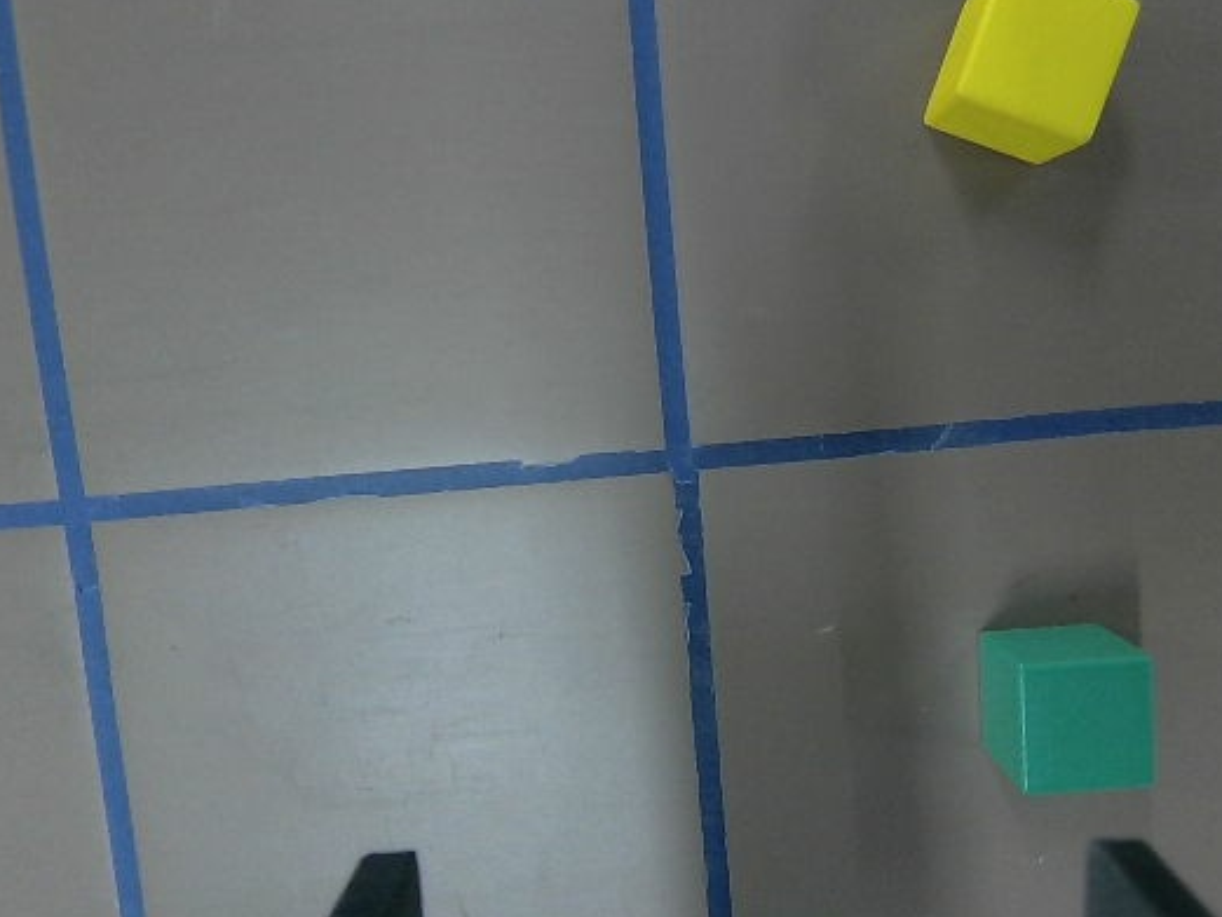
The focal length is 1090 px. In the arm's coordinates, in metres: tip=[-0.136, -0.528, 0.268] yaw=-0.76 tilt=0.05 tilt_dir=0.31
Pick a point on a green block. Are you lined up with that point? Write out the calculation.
Green block: at (1068, 693)
Spot straight below the gripper: (682, 575)
Gap right in the image ~ 0.136 m
Gap up in the image ~ -0.039 m
Image right, in the arm's axes = (cos(yaw), sin(yaw)) = (cos(-0.76), sin(-0.76)) = (0.725, -0.689)
Image up, in the arm's axes = (-sin(yaw), cos(yaw)) = (0.689, 0.725)
Move = gap right * image right + gap up * image up = 0.136 * (0.725, -0.689) + (-0.039) * (0.689, 0.725) = (0.072, -0.122) m
Goal = tip + move = (-0.136, -0.528) + (0.072, -0.122) = (-0.064, -0.650) m
Distance to move = sqrt(0.072**2 + (-0.122)**2) = 0.142 m
Lined up (within 0.02 m)? 0.142 >= 0.02, so no
